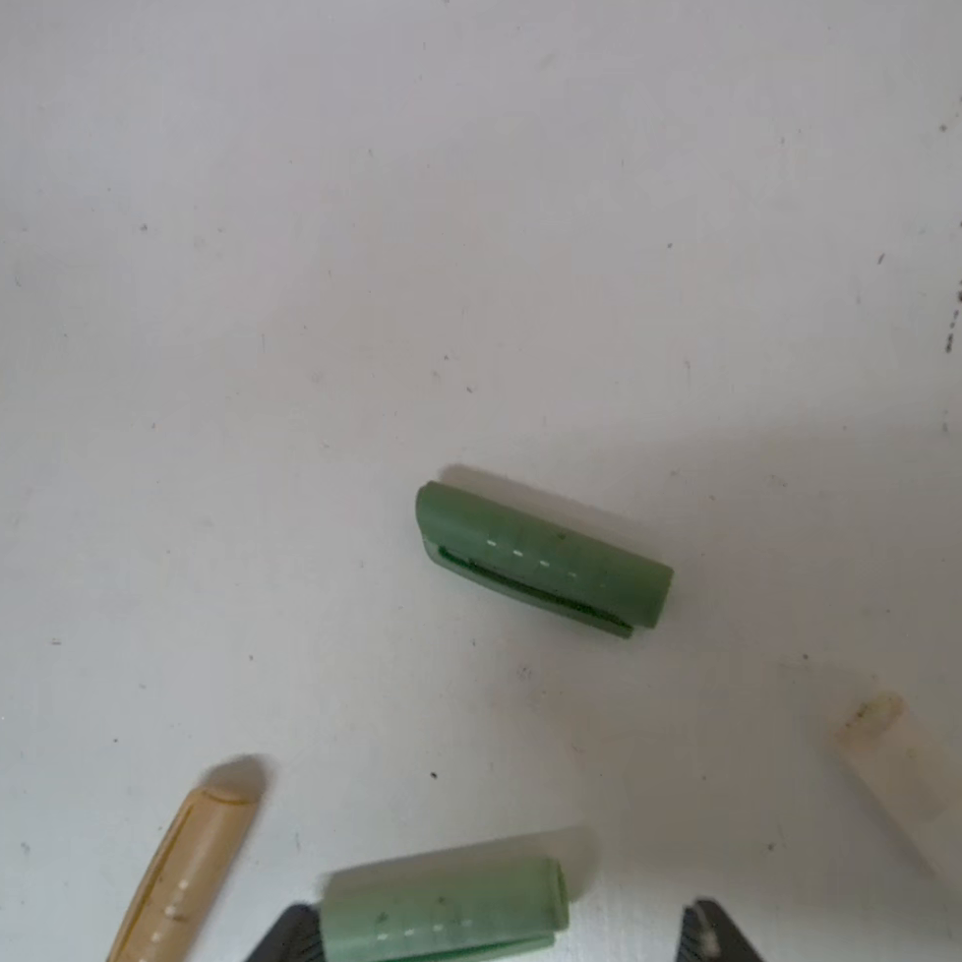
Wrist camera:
Q1. Suppose the green cap at pixel <519, 554> and the tan cap at pixel <198, 849> swapped spots. In the image, which side of the tan cap at pixel <198, 849> would the green cap at pixel <519, 554> then be on: left or right?
A1. left

Q2. If the image is rotated 180 degrees, which side of the tan cap at pixel <198, 849> does the green cap at pixel <519, 554> end up on: left or right?
A2. left

